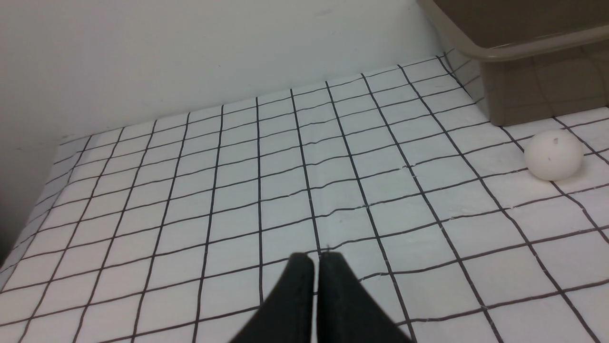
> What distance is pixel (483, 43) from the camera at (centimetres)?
54 centimetres
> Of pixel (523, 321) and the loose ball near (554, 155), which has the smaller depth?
pixel (523, 321)
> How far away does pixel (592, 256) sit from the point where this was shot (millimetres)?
288 millimetres
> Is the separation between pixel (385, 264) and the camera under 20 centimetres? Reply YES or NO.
NO
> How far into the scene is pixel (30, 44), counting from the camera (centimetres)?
54 centimetres
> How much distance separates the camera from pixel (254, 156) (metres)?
0.48 metres
